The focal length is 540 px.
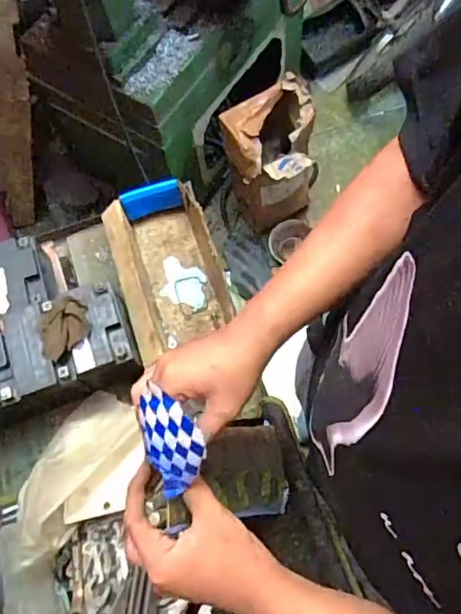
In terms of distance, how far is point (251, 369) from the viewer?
0.468 m

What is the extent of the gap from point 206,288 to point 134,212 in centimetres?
15.7

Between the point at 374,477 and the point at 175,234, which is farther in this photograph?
the point at 175,234

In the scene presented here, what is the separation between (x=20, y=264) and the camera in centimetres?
72.4

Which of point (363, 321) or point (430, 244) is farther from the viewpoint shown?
point (363, 321)

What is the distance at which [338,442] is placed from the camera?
1.369 feet

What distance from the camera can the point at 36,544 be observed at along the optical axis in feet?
1.954

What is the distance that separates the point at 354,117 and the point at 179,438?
149.4cm

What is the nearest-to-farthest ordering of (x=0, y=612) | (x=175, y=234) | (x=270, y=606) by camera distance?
(x=270, y=606) < (x=0, y=612) < (x=175, y=234)

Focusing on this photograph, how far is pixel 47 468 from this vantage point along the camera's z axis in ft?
2.185

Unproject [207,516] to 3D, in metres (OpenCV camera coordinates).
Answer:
(-0.017, 0.164, 0.448)

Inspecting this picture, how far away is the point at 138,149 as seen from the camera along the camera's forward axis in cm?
126.5

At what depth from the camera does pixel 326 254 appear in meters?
0.465

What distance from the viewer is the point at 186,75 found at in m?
1.182

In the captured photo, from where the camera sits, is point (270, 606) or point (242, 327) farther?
point (242, 327)

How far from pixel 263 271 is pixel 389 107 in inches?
26.03

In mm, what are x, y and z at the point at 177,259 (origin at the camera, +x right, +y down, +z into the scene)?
(-77, -75, 791)

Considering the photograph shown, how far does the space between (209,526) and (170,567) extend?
0.132ft

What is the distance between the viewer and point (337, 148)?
163.9cm

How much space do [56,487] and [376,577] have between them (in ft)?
1.227

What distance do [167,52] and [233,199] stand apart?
48.8 cm

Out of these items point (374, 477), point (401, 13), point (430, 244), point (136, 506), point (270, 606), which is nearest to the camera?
point (430, 244)

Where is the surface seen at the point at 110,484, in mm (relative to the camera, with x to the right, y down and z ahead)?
(-140, 203, 659)
